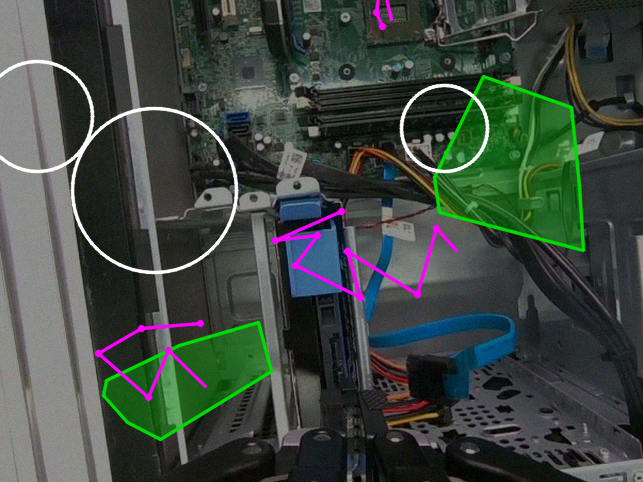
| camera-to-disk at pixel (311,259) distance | 6.8 inches |
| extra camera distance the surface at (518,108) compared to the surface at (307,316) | 5.6 inches |
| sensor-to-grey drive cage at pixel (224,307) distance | 12.8 inches |
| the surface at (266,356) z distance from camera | 12.8 inches |
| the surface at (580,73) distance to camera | 12.8 inches |
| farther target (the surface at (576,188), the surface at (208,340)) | the surface at (208,340) |
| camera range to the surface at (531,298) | 10.9 inches |
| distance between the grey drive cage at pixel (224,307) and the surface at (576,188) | 10.1 inches |
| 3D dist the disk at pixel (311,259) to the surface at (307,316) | 1.0 inches |
